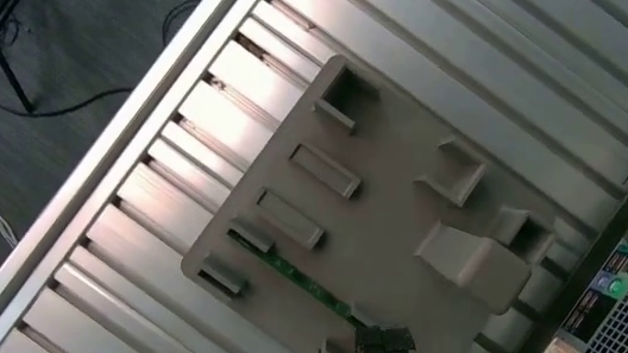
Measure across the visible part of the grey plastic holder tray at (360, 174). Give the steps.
Physical size ≈ 21.6 cm
Opposite edges: (258, 157), (485, 321)
Apparent size = sqrt((485 - 258)^2 + (321 - 157)^2) = 280 px
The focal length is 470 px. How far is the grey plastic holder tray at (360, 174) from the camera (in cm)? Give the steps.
Depth = focal length * physical size / apparent size = 470 * 21.6 / 280 = 36.3 cm
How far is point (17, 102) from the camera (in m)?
1.20
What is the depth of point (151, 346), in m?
0.36
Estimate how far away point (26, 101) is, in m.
1.19
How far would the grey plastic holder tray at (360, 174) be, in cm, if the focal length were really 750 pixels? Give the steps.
Depth = focal length * physical size / apparent size = 750 * 21.6 / 280 = 57.9 cm
